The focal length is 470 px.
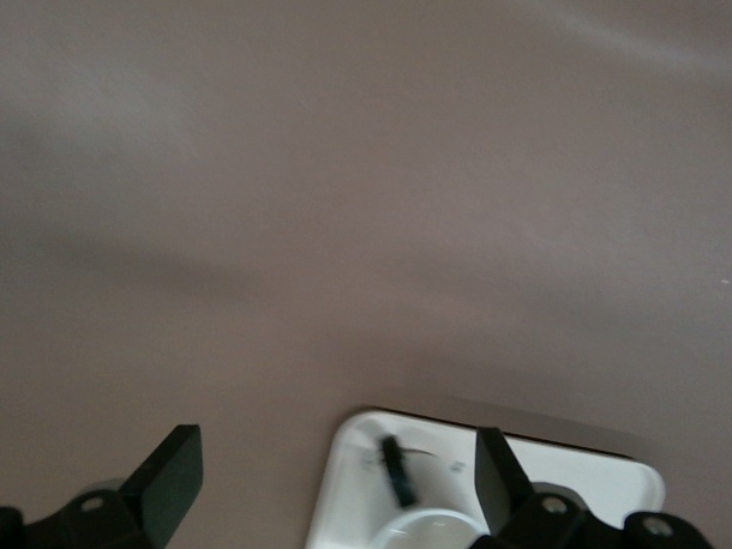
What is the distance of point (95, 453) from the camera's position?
38.4cm

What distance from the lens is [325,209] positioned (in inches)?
14.42

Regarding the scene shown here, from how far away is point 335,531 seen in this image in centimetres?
40.7

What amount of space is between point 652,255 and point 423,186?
0.207 metres

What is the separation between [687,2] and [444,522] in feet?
1.431

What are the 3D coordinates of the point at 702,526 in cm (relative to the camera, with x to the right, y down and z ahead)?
(32.1, 24.1, 43.8)

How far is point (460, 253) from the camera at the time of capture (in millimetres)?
380

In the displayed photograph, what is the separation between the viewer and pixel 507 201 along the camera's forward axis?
0.376 meters

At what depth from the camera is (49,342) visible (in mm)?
366

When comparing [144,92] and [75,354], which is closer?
[144,92]

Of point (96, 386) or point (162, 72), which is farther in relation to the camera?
point (96, 386)

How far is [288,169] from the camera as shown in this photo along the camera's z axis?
359mm

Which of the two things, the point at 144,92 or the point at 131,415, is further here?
the point at 131,415

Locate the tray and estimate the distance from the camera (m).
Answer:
(346, 493), 0.401 m

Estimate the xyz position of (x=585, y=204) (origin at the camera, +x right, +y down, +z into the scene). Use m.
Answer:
(0.180, -0.058, 0.380)

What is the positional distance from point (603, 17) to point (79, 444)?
0.541m

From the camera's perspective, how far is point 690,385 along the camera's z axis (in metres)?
0.414

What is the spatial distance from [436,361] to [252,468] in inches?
7.16
